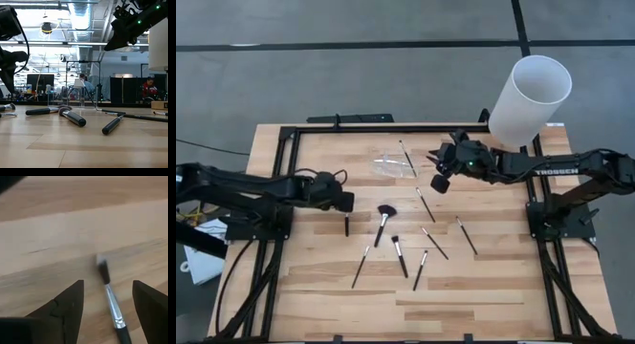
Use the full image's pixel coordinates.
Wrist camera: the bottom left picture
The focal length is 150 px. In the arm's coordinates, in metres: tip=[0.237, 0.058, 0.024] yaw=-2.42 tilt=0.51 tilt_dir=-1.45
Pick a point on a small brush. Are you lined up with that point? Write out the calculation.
Small brush: at (109, 298)
Spot straight below the gripper: (93, 283)
Offset right in the picture: about 0.015 m
Offset up in the picture: about -0.015 m
Picture right, in the arm's axes = (cos(yaw), sin(yaw)) = (cos(-2.42), sin(-2.42)) = (-0.751, -0.661)
Picture up, in the arm's axes = (-sin(yaw), cos(yaw)) = (0.661, -0.751)
Move = offset right * picture right + offset up * picture up = 0.015 * (-0.751, -0.661) + (-0.015) * (0.661, -0.751) = (-0.021, 0.001) m
Goal = tip + move = (0.237, 0.058) + (-0.021, 0.001) = (0.216, 0.059) m
Length of the move = sqrt((-0.021)^2 + 0.001^2) = 0.021 m
Lined up (within 0.02 m)? 0.021 >= 0.02, so no
